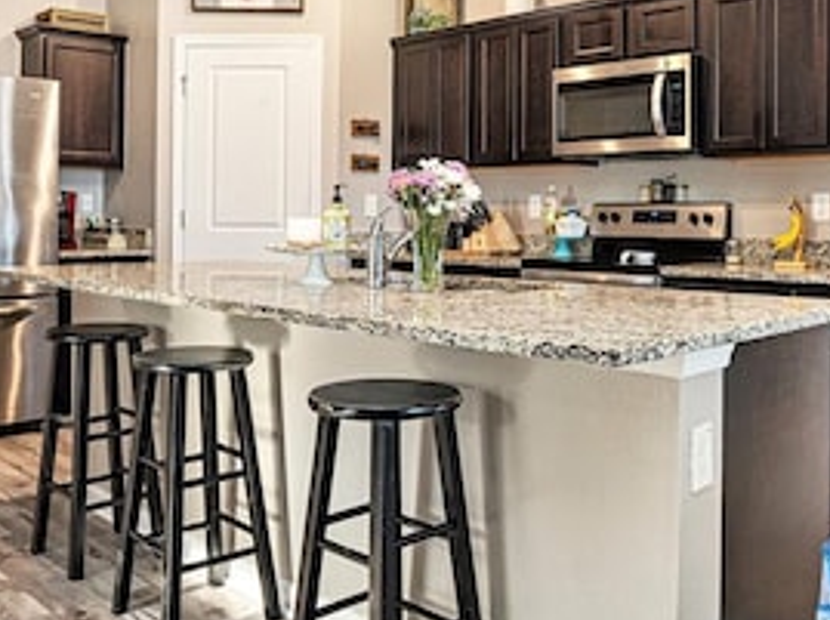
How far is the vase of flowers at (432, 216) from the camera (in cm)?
297.9
